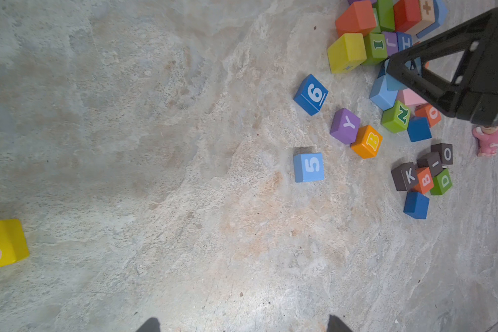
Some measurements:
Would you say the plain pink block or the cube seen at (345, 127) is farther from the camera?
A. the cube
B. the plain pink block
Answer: B
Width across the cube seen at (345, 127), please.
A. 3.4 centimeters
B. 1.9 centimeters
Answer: A
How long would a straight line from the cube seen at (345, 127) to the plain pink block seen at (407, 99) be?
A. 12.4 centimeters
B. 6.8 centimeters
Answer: A
